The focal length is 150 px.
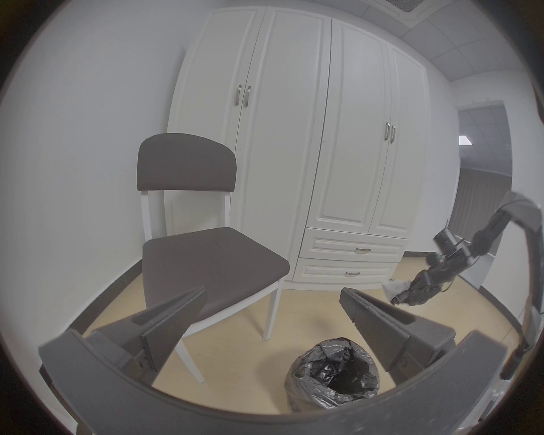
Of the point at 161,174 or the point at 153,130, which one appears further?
the point at 153,130

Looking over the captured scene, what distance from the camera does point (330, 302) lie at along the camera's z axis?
0.813 m

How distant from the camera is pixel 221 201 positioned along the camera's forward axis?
721 mm

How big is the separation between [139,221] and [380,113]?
5.112ft

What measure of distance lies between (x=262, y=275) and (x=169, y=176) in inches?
17.27

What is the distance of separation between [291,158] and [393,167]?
0.605 m

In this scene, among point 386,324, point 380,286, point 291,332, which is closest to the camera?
point 386,324

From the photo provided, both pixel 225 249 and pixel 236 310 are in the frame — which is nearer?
pixel 236 310

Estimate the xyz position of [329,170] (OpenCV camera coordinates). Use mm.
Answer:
(283, -234, 681)

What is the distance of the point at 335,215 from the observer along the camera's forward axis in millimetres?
748

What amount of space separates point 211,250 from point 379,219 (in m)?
0.900

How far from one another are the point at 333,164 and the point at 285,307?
2.673 ft

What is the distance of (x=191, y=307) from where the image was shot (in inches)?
2.84

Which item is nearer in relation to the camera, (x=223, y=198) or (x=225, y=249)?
(x=225, y=249)

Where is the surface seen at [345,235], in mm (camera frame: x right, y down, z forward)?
(415, 96, 776)

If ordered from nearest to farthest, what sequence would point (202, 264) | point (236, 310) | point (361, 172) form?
point (236, 310), point (202, 264), point (361, 172)

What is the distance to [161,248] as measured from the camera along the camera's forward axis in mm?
382

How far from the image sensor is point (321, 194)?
717mm

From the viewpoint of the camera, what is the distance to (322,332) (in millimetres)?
600

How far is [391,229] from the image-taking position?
776mm

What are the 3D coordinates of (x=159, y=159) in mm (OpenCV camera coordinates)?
(-369, -194, 391)

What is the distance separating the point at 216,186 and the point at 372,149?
79.7 cm

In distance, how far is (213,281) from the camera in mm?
311
